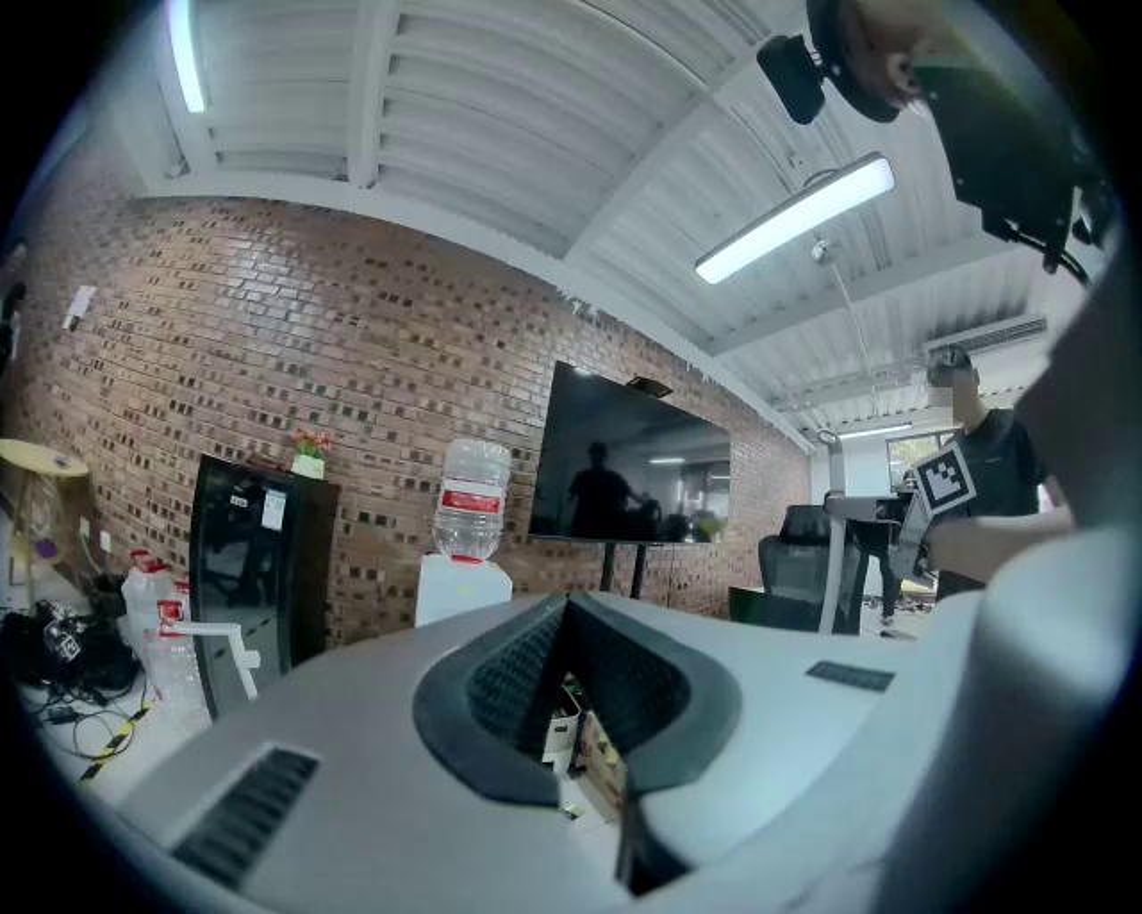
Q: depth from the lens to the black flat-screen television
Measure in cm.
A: Estimated at 119 centimetres.
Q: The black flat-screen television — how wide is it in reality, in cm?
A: Looks like 73 centimetres.
